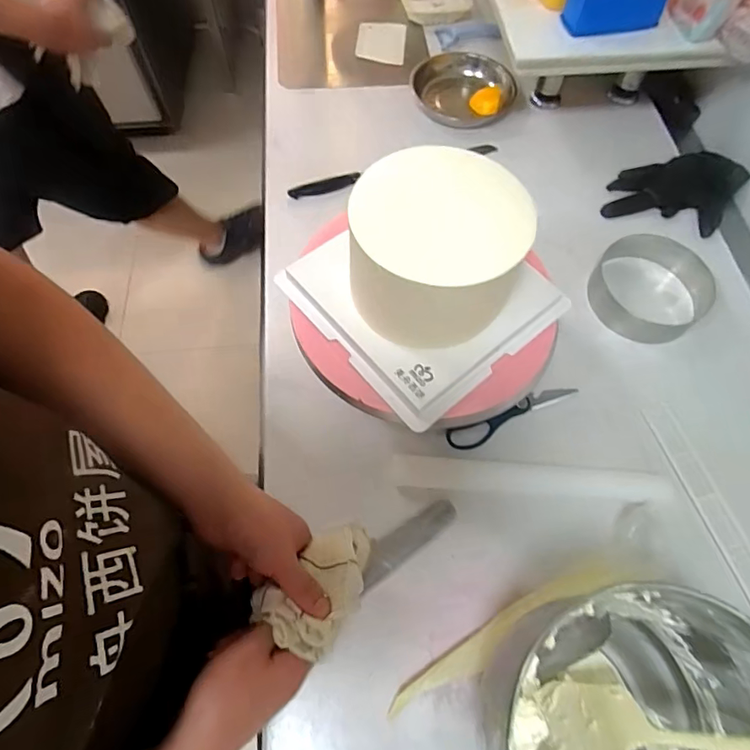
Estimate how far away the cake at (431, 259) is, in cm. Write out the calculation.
Opposite edges: (442, 145), (442, 347)
Actual size ≈ 19.6 cm
Size in pixels = 347 − 145 = 202 px
Focal length ≈ 490 px
Distance = focal length × actual size ÷ size in pixels = 490 × 19.6 ÷ 202 = 47.5 cm
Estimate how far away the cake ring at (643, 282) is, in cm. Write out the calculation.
Opposite edges: (586, 289), (716, 289)
Actual size ≈ 18.7 cm
Size in pixels = 716 − 586 = 130 px
Distance = focal length × actual size ÷ size in pixels = 490 × 18.7 ÷ 130 = 70.5 cm
